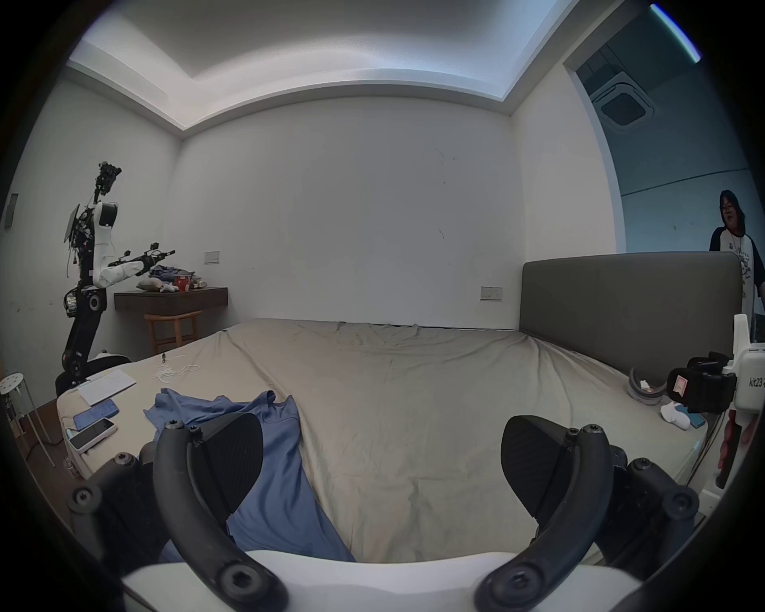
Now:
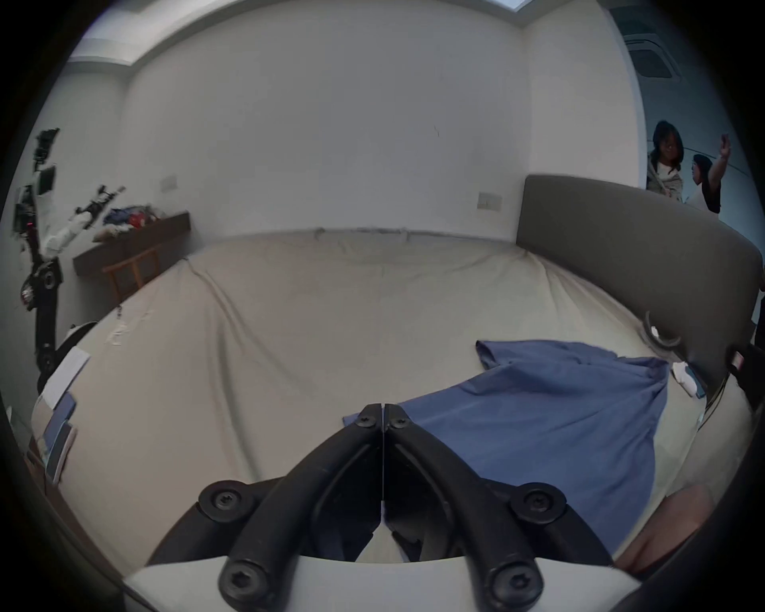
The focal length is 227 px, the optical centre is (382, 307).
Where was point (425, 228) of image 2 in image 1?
[434, 322]
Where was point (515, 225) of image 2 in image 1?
[517, 313]
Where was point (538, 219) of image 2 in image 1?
[536, 304]
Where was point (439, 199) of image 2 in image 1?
[446, 296]
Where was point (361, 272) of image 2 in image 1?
[373, 361]
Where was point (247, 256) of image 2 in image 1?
[280, 339]
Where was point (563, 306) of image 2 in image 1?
[546, 380]
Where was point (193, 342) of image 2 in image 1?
[237, 395]
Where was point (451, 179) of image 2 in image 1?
[456, 277]
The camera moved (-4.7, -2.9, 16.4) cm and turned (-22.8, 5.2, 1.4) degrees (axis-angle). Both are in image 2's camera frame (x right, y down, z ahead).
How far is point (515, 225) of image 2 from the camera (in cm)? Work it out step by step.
In image 1: (517, 313)
Lens distortion: too large to triangulate
Depth ≈ 130.2 cm
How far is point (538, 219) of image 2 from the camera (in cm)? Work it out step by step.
In image 1: (536, 304)
Lens distortion: too large to triangulate
Depth ≈ 109.1 cm
